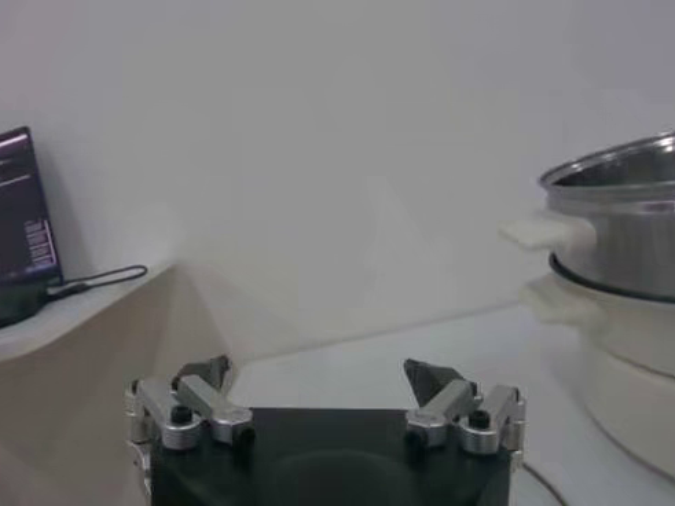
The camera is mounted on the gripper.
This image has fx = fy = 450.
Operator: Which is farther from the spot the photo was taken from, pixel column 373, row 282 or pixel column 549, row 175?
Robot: pixel column 373, row 282
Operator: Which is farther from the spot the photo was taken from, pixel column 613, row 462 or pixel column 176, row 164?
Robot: pixel column 176, row 164
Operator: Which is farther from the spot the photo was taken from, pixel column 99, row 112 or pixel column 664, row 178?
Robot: pixel column 99, row 112
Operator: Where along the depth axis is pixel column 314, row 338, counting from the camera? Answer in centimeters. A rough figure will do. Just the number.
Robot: 73
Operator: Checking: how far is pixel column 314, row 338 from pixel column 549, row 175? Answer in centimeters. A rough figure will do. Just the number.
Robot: 43
